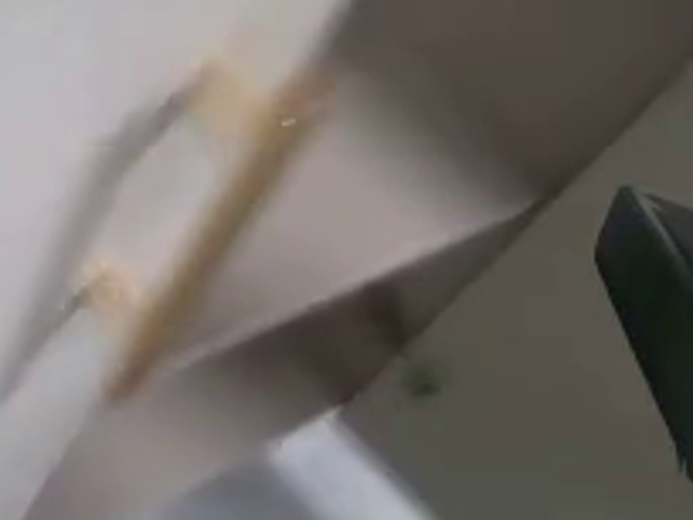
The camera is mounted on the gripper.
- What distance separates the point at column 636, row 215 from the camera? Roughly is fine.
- 142 millimetres.
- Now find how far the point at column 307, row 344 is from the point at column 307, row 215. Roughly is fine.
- 313 millimetres.
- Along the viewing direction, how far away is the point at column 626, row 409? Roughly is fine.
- 808 millimetres.
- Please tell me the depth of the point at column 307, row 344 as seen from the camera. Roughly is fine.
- 970 millimetres.
